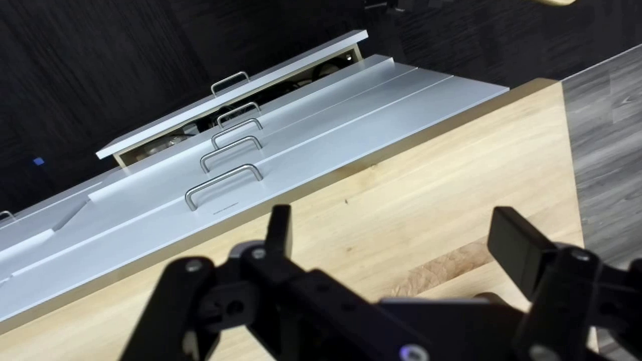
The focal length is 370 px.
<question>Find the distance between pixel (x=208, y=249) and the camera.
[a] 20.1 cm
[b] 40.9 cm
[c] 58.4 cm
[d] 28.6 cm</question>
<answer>[b] 40.9 cm</answer>
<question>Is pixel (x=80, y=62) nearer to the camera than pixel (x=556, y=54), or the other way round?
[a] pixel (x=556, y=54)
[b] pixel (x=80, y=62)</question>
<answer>[b] pixel (x=80, y=62)</answer>
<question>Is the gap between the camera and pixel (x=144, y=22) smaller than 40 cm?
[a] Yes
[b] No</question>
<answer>[b] No</answer>
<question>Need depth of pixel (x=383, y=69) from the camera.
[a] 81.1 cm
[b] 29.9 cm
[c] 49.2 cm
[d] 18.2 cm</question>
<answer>[a] 81.1 cm</answer>
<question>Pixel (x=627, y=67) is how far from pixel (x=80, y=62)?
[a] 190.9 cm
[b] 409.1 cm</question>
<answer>[a] 190.9 cm</answer>
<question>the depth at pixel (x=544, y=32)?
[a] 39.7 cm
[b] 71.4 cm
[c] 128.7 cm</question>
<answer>[c] 128.7 cm</answer>
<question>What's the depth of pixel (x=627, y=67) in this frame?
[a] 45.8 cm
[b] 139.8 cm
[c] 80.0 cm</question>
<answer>[b] 139.8 cm</answer>
